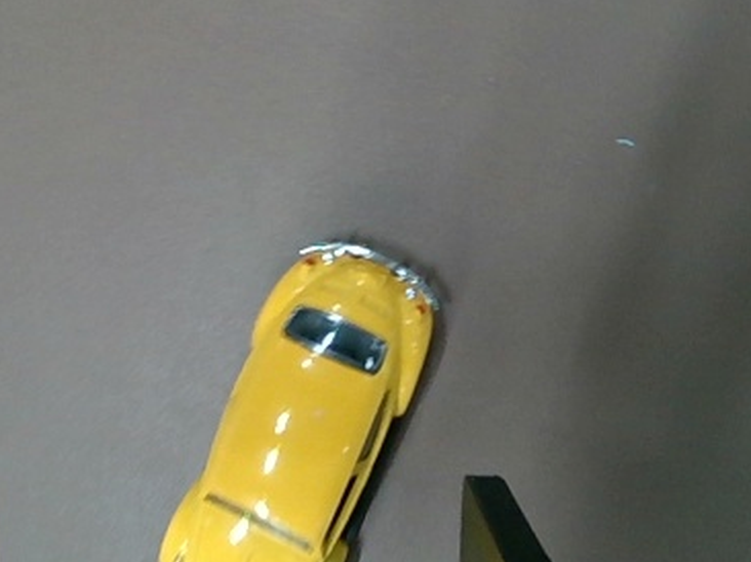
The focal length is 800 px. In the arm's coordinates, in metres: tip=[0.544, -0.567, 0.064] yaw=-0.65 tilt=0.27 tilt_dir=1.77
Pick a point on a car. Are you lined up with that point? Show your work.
Car: at (255, 548)
Spot straight below the gripper: (262, 460)
Error right in the image ≈ -0.003 m
Error up in the image ≈ -0.022 m
Image right, in the arm's axes = (cos(yaw), sin(yaw)) = (cos(-0.65), sin(-0.65)) = (0.796, -0.605)
Image up, in the arm's axes = (-sin(yaw), cos(yaw)) = (0.605, 0.796)
Move = error right * image right + error up * image up = -0.003 * (0.796, -0.605) + (-0.022) * (0.605, 0.796) = (-0.016, -0.016) m
New position = tip + move = (0.544, -0.567) + (-0.016, -0.016) = (0.528, -0.583) m
Length of the move = sqrt((-0.016)^2 + (-0.016)^2) = 0.023 m
Lined up (within 0.02 m)? 0.023 >= 0.02, so no
